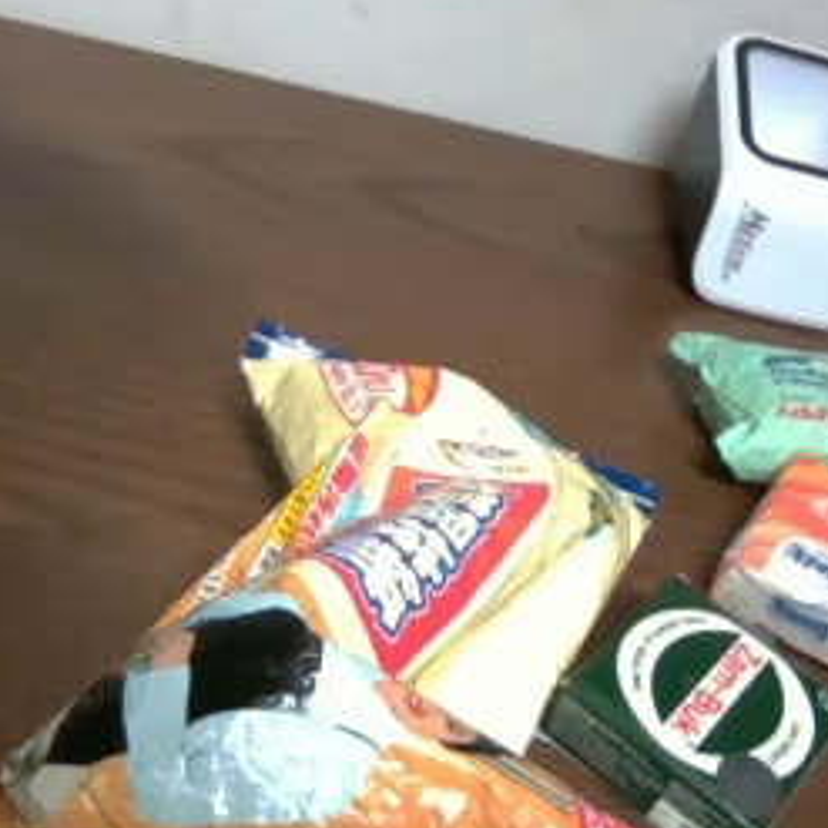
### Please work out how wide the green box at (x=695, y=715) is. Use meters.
roughly 0.059 m

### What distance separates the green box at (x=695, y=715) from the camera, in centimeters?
roughly 28.0 cm

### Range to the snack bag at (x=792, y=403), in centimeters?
roughly 38.8 cm

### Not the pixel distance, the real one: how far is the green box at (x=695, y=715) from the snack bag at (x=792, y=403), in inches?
roughly 6.1 in

